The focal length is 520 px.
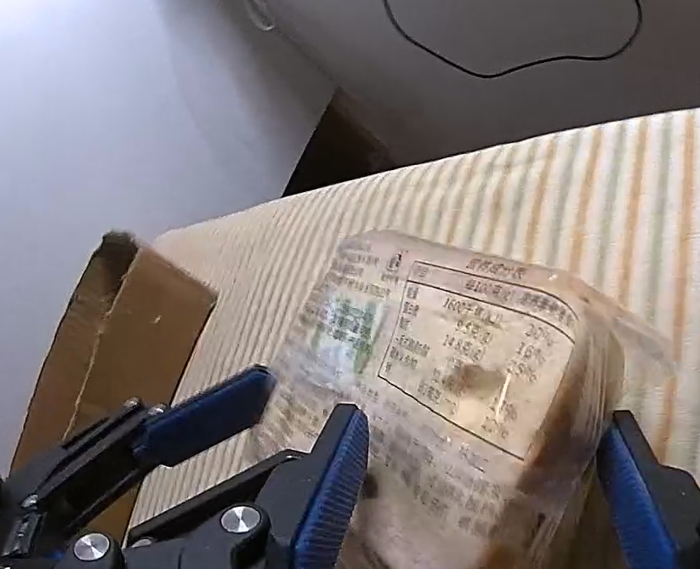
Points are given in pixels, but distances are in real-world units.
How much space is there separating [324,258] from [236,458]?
10.8cm

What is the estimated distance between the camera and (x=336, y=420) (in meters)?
0.113

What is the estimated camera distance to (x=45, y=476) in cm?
15.0

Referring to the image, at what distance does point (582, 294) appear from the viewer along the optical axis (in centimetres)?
9.9

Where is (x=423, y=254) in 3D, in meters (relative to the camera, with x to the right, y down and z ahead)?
(0.018, -0.008, 0.131)

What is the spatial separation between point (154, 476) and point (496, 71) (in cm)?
49.3

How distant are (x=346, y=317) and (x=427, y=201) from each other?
9.7 cm

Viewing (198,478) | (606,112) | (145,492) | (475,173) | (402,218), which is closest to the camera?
(475,173)

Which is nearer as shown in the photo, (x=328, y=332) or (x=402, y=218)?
(x=328, y=332)

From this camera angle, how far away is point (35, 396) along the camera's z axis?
0.402 metres

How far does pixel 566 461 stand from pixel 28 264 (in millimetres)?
516

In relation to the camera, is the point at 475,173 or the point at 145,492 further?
the point at 145,492

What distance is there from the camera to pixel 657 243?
139mm

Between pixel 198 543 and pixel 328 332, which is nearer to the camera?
pixel 198 543

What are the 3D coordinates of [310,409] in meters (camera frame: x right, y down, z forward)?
(-0.013, 0.036, 0.151)

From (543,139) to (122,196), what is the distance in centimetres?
45.8

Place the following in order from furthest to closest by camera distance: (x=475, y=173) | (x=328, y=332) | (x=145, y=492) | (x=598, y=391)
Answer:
(x=145, y=492)
(x=475, y=173)
(x=328, y=332)
(x=598, y=391)

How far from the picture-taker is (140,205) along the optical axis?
21.01 inches

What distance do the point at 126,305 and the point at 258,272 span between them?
0.084 meters

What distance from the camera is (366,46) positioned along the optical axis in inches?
22.47

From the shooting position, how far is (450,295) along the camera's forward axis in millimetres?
119

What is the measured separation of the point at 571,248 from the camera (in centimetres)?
16.2

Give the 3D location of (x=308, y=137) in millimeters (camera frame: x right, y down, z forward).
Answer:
(-60, -192, 676)
